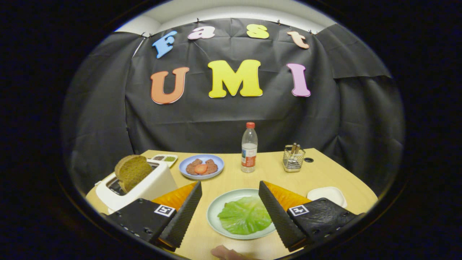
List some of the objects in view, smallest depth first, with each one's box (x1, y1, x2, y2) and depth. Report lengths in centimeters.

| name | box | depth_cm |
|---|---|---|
| light green plate | [206, 188, 276, 240] | 25.9 |
| clear plastic bottle | [241, 122, 258, 173] | 43.3 |
| metal wire basket | [283, 145, 305, 172] | 44.1 |
| brown meat piece | [186, 159, 202, 175] | 45.2 |
| brown meat piece | [202, 159, 218, 175] | 47.7 |
| blue plate | [179, 154, 224, 180] | 54.3 |
| colorful letter | [151, 67, 189, 104] | 67.8 |
| colorful letter | [208, 60, 263, 98] | 69.1 |
| colorful letter | [287, 64, 311, 97] | 70.5 |

